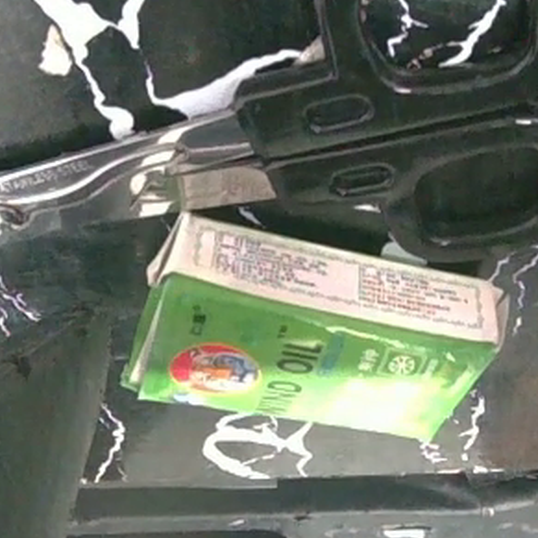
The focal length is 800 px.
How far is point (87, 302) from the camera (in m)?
0.153
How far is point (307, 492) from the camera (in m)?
0.236
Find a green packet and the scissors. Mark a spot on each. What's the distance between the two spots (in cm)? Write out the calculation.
Green packet: at (298, 330), depth ≈ 12.7 cm
Scissors: at (346, 130), depth ≈ 11.6 cm
Offset across the image ≈ 3.1 cm
Depth offset = 12.7 - 11.6 = 1.1 cm
Straight-line distance = sqrt(offset across the image^2 + depth offset^2) = sqrt(3.1^2 + 1.1^2) = 3.3 cm
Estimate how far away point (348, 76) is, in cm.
10.9
